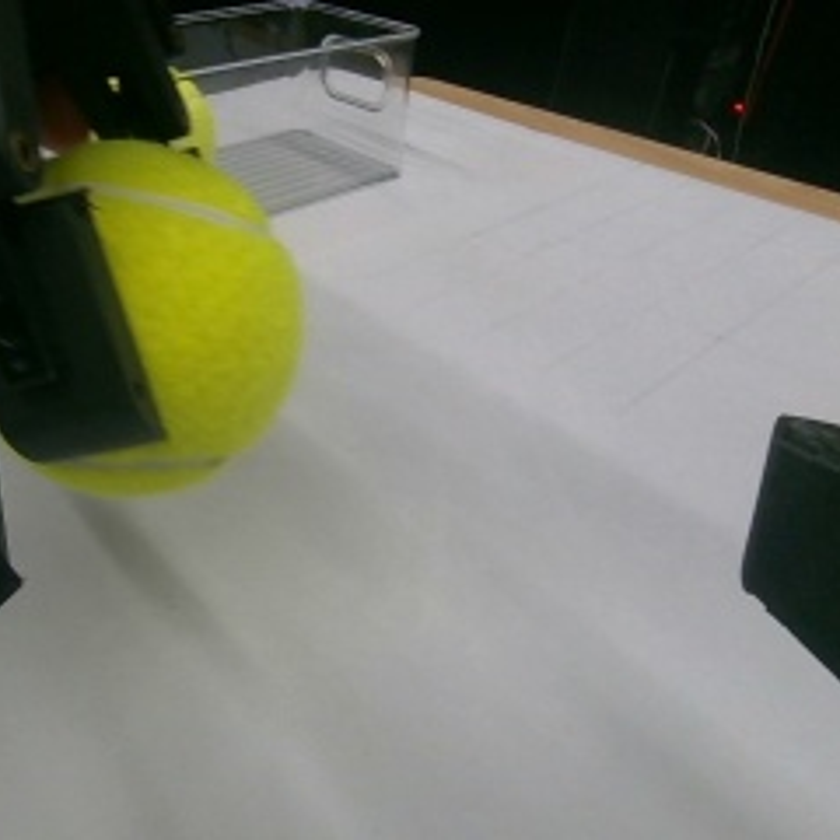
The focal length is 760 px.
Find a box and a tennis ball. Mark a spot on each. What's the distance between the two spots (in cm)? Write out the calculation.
Box: pixel (299, 64), depth ≈ 33.8 cm
Tennis ball: pixel (194, 253), depth ≈ 12.4 cm
Difference in the image plane ≈ 13.2 cm
Depth difference = 33.8 - 12.4 = 21.4 cm
Straight-line distance = √(difference in the image plane² + depth difference²) = √(13.2² + 21.4²) = 25.1 cm
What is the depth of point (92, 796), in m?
0.15
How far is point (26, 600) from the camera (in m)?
0.19
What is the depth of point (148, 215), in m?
0.12
